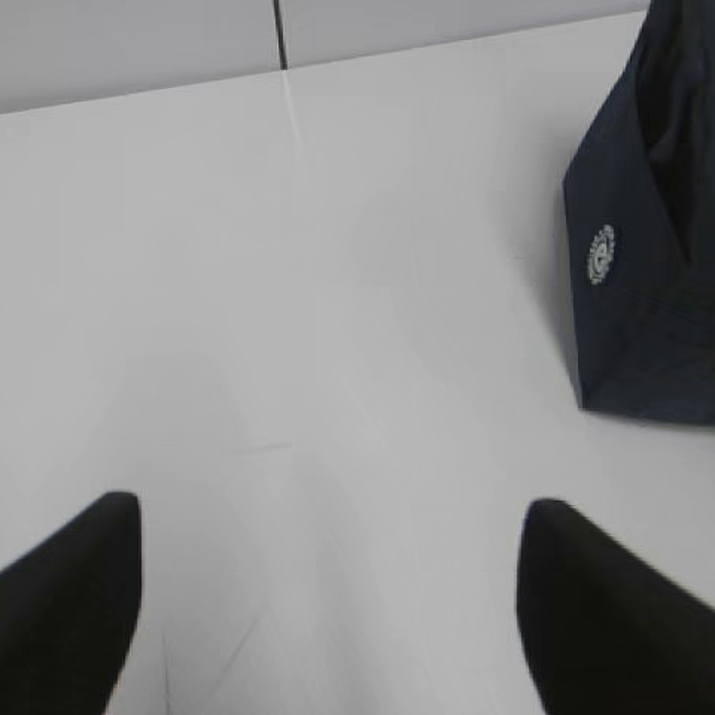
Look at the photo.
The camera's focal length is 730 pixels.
L/R of the bag at [665, 353] w.r.t. gripper	Right
distance from camera to the bag at [665, 353]	12.8 inches
